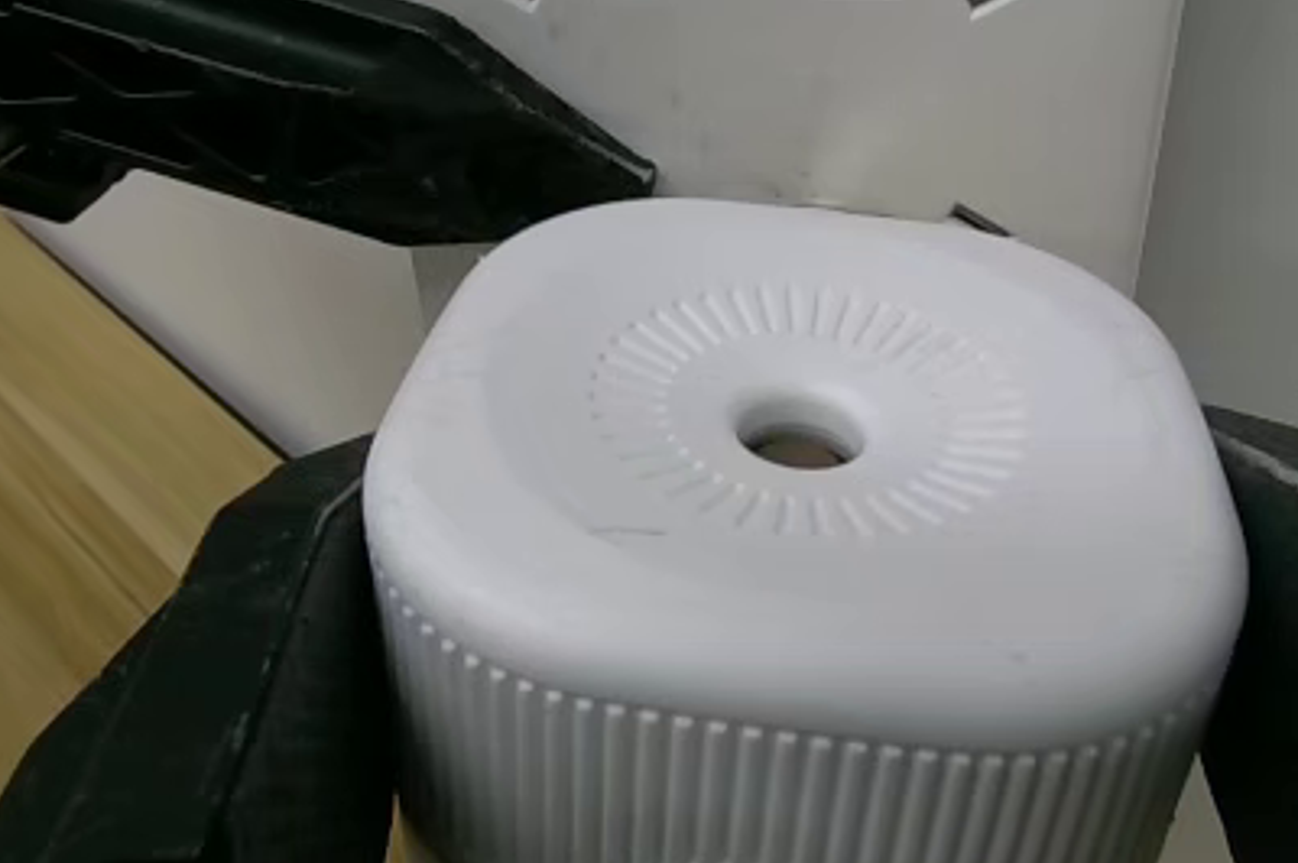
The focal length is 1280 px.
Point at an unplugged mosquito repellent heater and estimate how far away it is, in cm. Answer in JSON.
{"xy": [806, 540], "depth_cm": 7.6}
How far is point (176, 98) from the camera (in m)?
0.14
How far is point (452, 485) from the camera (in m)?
0.08
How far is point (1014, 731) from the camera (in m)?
0.07
